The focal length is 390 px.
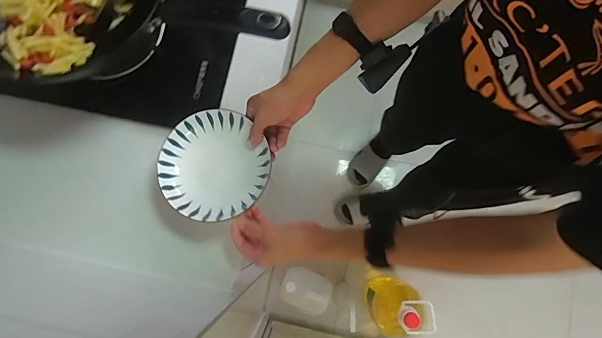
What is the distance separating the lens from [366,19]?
1.558ft

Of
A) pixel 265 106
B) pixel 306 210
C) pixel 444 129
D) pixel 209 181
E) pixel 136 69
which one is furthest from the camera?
pixel 306 210

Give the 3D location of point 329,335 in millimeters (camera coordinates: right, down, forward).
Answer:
(95, 561, 1318)

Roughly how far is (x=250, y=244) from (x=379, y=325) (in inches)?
34.20

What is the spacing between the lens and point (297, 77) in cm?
51.9

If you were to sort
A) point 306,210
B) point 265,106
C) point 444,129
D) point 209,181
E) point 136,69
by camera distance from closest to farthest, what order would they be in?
1. point 265,106
2. point 209,181
3. point 136,69
4. point 444,129
5. point 306,210

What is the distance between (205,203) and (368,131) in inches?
38.13

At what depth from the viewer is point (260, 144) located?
1.958 ft

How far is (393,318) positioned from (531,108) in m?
1.045

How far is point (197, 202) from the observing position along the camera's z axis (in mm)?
601

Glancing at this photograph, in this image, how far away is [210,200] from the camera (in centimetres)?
60.2

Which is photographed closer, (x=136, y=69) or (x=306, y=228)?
(x=306, y=228)

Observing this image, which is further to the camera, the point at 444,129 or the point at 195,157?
the point at 444,129

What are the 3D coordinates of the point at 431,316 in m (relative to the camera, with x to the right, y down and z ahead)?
(0.354, 0.398, 1.061)

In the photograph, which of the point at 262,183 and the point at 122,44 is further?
the point at 122,44

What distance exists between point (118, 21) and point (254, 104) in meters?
0.262

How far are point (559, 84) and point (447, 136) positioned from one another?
0.479 metres

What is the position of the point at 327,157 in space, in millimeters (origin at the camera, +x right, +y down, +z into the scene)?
(97, -41, 1446)

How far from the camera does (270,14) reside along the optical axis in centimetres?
45.7

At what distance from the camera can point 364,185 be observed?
143.0 cm

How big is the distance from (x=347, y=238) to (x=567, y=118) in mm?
276

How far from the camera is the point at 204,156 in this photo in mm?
623

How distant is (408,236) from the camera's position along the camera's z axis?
464 mm
